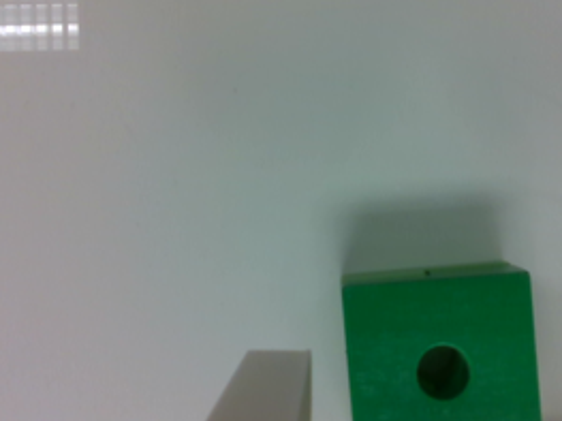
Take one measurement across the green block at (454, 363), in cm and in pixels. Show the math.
True size ~ 5.9 cm
Edges: (348, 372), (534, 357)
Size in pixels = sqrt((534 - 348)**2 + (372 - 357)**2) = 187 px
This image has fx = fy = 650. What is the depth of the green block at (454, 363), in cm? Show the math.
Depth = focal length * true size / size in pixels = 650 * 5.9 / 187 = 20.5 cm
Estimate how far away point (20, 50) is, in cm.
23.0
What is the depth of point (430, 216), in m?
0.234
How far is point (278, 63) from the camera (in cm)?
23.2
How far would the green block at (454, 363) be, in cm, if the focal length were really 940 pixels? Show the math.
Depth = focal length * true size / size in pixels = 940 * 5.9 / 187 = 29.7 cm
